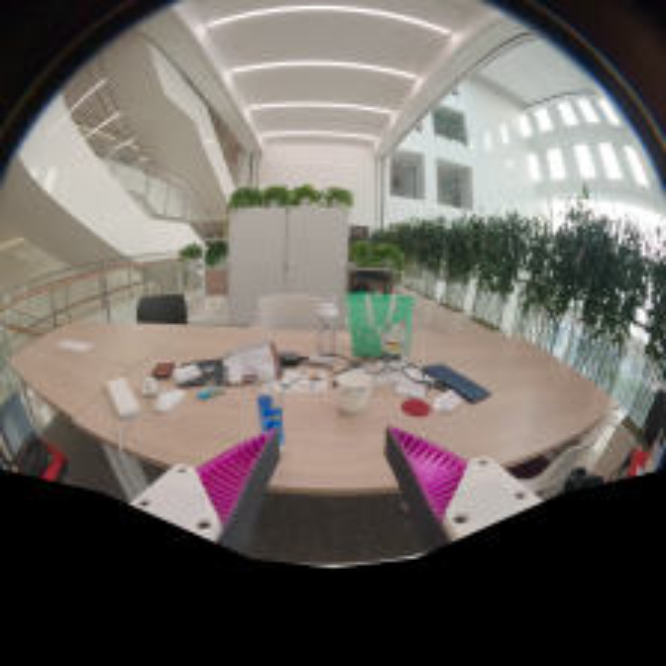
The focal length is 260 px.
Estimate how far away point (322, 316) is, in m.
1.013
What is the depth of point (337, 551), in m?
1.054
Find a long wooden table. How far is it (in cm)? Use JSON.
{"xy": [328, 441], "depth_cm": 57.8}
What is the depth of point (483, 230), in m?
2.940
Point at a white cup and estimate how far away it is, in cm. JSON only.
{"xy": [355, 388], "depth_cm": 65.1}
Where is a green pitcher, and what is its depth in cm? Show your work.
Pixel: (379, 313)
Opposite edges: (349, 325), (408, 325)
Apparent size = 408 − 349 = 59 px
Actual size ≈ 24.4 cm
Depth = focal length × actual size / apparent size = 260 × 24.4 / 59 = 107.5 cm
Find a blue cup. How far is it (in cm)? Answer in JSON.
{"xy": [272, 417], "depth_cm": 51.0}
